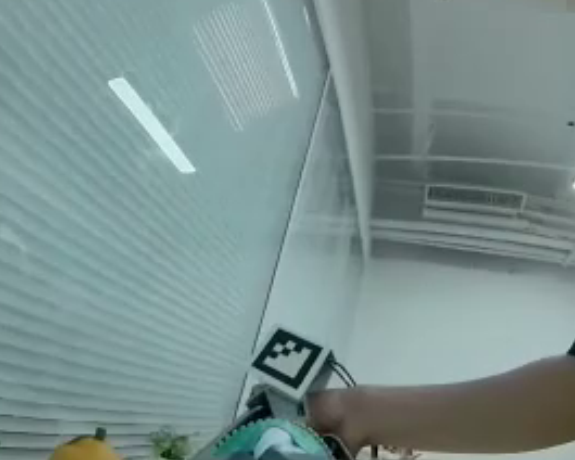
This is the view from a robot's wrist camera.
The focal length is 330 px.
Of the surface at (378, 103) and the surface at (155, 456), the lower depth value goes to the surface at (155, 456).
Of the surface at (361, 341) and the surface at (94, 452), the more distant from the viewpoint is the surface at (361, 341).
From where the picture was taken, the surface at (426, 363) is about 275 centimeters away.
